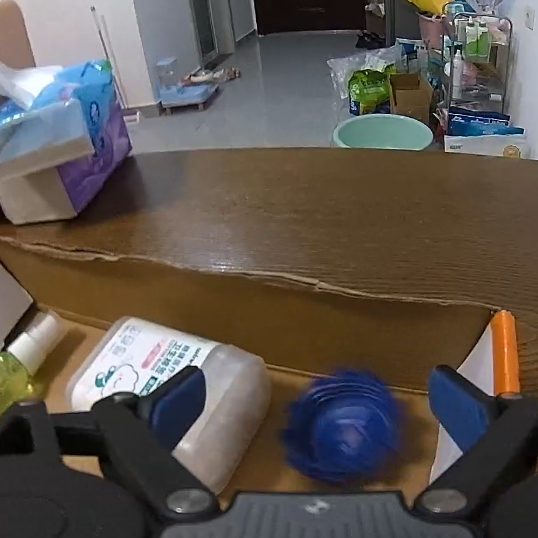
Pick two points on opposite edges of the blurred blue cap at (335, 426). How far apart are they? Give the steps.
Physical size ~ 5.0 cm
Opposite edges: (286, 422), (401, 432)
Size in pixels = sqrt((401 - 286)**2 + (432 - 422)**2) = 115 px
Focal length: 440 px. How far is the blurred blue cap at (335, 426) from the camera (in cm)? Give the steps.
Distance = focal length * physical size / size in pixels = 440 * 5.0 / 115 = 19.1 cm
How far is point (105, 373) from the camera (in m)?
0.176
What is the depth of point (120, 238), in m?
0.328
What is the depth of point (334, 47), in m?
3.507
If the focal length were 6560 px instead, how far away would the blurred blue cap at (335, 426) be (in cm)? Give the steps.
Distance = focal length * physical size / size in pixels = 6560 * 5.0 / 115 = 285.2 cm
